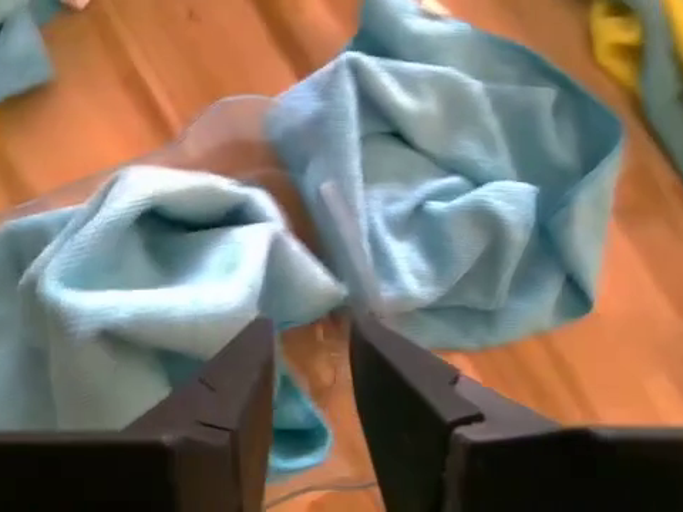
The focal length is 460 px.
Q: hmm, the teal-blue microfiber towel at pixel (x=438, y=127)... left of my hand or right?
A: right
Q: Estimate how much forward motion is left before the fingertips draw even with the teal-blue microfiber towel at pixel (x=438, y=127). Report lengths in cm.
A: around 19.6 centimetres
